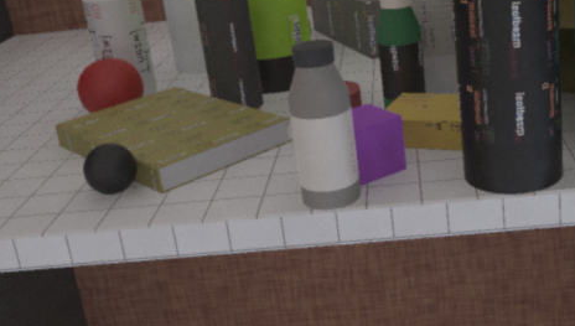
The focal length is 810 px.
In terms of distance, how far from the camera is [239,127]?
2.442 feet

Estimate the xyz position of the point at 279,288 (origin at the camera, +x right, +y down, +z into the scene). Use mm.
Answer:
(-14, 236, 1561)

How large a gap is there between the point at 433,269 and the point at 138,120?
85.4cm

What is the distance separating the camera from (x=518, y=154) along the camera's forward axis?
57.5 cm

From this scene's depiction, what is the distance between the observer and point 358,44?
1.016m

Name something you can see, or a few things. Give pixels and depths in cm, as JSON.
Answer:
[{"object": "box", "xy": [347, 11], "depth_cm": 102.6}, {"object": "can", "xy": [228, 42], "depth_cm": 81.5}, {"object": "bottle", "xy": [322, 128], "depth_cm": 58.5}]

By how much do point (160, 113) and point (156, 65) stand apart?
0.301 meters

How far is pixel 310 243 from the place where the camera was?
62.1cm

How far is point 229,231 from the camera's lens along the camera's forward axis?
2.048 feet

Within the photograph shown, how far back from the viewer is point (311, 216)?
61.2cm

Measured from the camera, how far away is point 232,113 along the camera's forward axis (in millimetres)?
785

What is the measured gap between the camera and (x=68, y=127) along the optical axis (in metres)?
0.815

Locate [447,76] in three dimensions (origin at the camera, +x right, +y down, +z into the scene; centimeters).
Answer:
(16.4, -8.9, 82.2)
